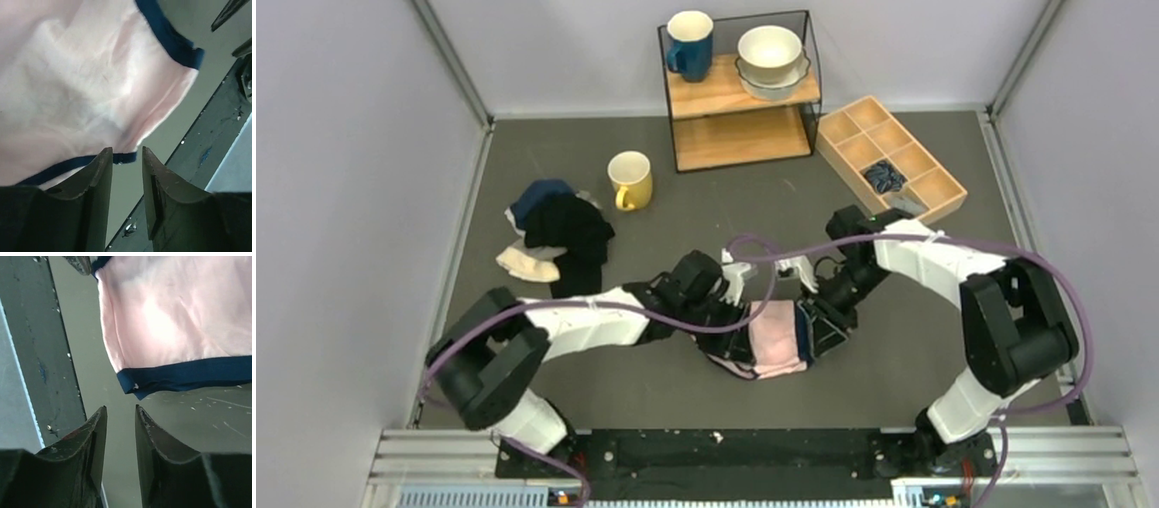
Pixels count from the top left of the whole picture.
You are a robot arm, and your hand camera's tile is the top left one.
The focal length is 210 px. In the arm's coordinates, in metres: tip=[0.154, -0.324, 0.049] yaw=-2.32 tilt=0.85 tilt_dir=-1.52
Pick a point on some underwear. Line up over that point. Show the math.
Underwear: pixel (58, 78)
Where the gripper would land: (107, 142)
Gap right in the image ≈ -0.038 m
Gap up in the image ≈ 0.054 m
Image right, in the arm's axes = (cos(yaw), sin(yaw)) = (cos(-2.32), sin(-2.32)) = (-0.681, -0.732)
Image up, in the arm's axes = (-sin(yaw), cos(yaw)) = (0.732, -0.681)
Move = gap right * image right + gap up * image up = -0.038 * (-0.681, -0.732) + 0.054 * (0.732, -0.681) = (0.065, -0.009) m
New position = tip + move = (0.154, -0.324) + (0.065, -0.009) = (0.219, -0.333) m
Distance to move = sqrt(0.065^2 + (-0.009)^2) = 0.066 m
Lined up before moving (within 0.02 m)? 0.066 >= 0.02, so no
